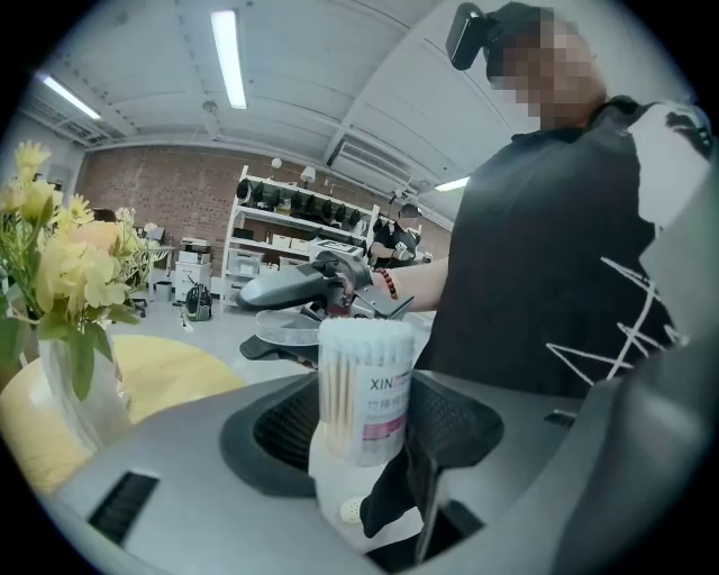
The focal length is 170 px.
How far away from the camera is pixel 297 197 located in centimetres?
201.9

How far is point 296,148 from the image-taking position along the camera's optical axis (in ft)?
7.79

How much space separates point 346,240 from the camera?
262.7cm

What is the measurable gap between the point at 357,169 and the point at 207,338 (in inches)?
122.41

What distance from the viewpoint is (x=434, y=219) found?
363.8 cm

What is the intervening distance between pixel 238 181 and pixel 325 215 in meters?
1.65

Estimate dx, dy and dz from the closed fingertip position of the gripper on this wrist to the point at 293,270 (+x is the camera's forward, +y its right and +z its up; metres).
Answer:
(0.039, -0.068, 0.072)

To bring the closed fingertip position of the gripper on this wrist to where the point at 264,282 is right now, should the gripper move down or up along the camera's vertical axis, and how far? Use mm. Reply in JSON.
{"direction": "up", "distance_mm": 60}

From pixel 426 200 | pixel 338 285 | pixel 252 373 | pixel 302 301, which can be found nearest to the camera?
pixel 302 301

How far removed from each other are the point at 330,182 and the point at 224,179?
182.3 centimetres

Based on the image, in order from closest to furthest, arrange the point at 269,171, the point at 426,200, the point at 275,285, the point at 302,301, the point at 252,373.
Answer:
1. the point at 275,285
2. the point at 302,301
3. the point at 252,373
4. the point at 269,171
5. the point at 426,200

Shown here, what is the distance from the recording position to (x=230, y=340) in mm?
1457

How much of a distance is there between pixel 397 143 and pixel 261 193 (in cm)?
201.2

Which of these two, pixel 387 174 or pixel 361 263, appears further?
pixel 387 174

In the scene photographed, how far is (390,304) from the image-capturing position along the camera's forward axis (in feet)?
0.58

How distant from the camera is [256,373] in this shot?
1.19 metres

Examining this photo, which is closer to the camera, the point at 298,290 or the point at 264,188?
the point at 298,290

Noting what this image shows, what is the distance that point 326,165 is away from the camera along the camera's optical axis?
99.53 inches

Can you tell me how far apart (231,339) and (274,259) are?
52.96 inches

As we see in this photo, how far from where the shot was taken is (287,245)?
7.136ft

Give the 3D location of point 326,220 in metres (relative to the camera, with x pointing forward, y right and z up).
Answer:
(2.335, -0.487, 1.020)

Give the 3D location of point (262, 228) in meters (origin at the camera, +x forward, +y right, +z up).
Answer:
(2.397, -1.553, 0.992)

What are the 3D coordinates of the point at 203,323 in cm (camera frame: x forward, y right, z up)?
(153.7, -180.5, -38.7)

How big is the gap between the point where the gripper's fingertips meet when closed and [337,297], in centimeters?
9.9

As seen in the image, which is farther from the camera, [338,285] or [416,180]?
[416,180]

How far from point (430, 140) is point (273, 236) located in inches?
97.84

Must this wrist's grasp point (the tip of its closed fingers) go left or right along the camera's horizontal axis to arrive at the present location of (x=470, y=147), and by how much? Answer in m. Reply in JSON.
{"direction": "right", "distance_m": 1.429}
